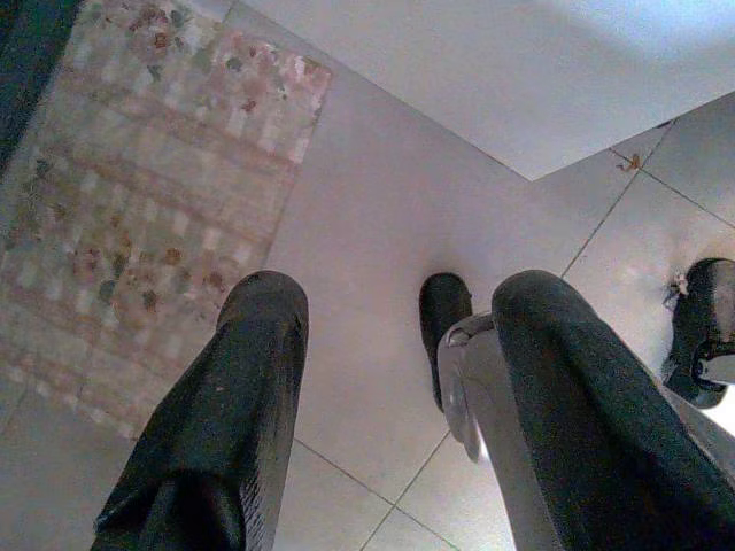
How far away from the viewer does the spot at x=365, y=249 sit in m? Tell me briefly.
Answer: Roughly 0.624 m.
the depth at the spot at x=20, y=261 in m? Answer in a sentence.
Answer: The spot at x=20, y=261 sits about 0.675 m away.
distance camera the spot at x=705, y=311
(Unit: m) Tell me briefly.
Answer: Estimated at 0.563 m.
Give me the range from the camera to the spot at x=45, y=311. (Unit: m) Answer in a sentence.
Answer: The camera is 0.680 m from the spot at x=45, y=311.
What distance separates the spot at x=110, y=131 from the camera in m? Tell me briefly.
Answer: Somewhere near 0.640 m.
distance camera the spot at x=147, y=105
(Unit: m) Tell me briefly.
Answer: About 0.631 m from the camera.
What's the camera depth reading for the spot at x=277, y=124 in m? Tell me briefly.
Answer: Close to 0.616 m.
